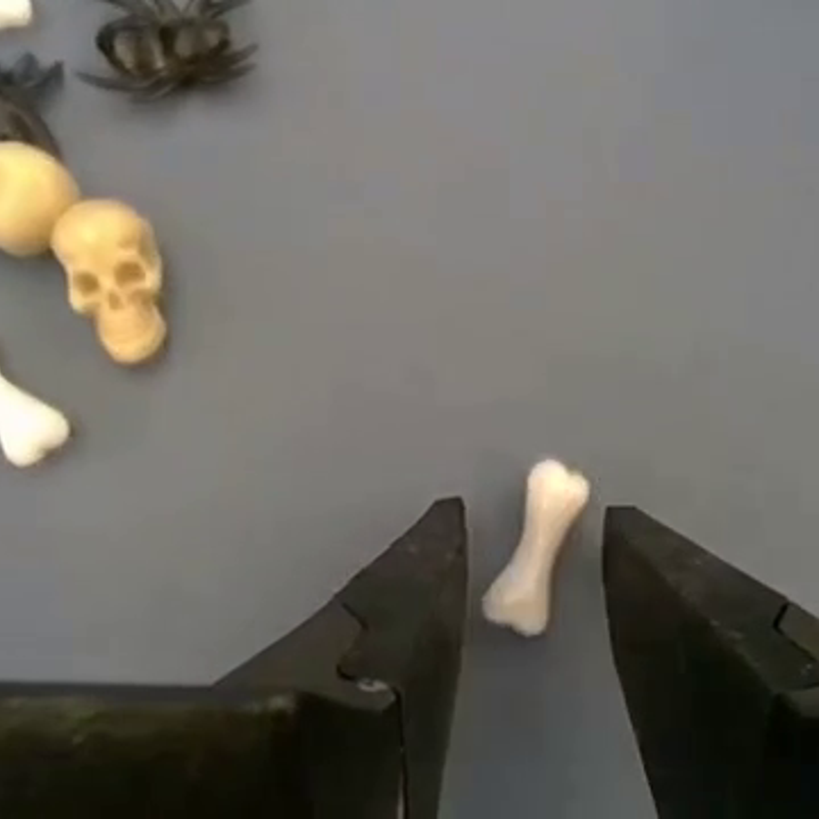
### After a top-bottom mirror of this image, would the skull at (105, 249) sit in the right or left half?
left

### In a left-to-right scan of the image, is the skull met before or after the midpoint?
before

